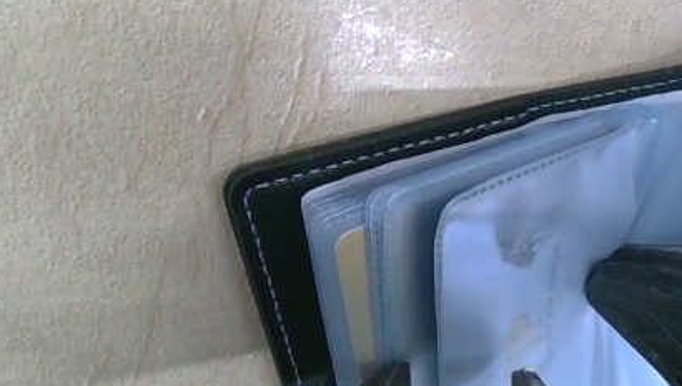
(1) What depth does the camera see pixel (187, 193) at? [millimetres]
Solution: Looks like 132 mm.
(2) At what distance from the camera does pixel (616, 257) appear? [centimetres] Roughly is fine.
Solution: Pixel (616, 257) sits about 16 cm away.
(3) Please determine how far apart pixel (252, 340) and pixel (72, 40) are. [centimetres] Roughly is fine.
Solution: It's about 7 cm.
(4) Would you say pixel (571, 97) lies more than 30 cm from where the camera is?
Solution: no
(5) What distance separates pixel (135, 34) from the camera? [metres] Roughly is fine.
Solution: Somewhere near 0.12 m.
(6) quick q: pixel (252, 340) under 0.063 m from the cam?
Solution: no
